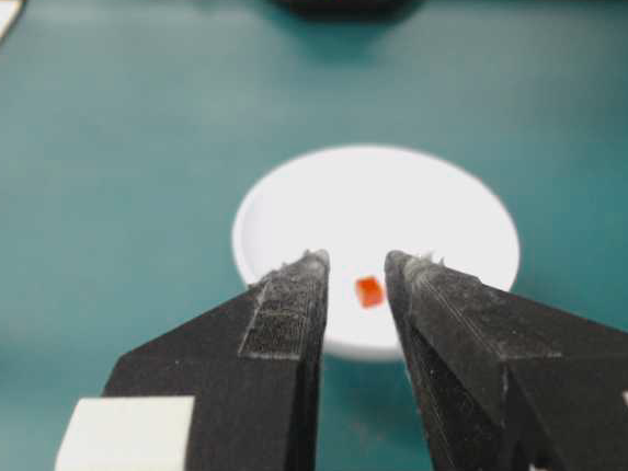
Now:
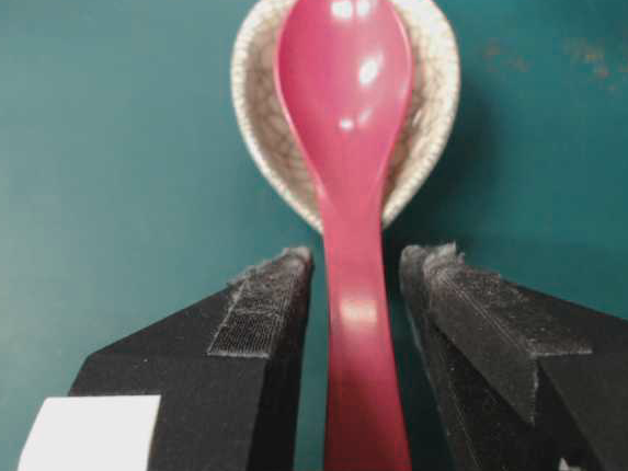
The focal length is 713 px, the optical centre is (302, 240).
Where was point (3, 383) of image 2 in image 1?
out of view
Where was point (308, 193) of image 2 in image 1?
out of view
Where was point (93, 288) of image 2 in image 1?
out of view
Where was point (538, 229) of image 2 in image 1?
out of view
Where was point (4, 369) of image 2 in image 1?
out of view
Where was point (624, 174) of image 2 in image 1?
out of view
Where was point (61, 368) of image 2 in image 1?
out of view
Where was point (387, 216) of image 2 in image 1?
out of view
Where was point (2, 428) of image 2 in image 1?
out of view
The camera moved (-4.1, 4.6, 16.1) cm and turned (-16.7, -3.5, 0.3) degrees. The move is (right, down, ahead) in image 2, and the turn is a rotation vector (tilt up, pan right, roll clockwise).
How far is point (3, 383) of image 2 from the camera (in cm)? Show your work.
In image 1: out of view, so can't triangulate
Depth by eye ≈ 18.2 cm
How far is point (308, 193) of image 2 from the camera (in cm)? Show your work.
In image 1: out of view, so can't triangulate
Depth by eye ≈ 18.3 cm
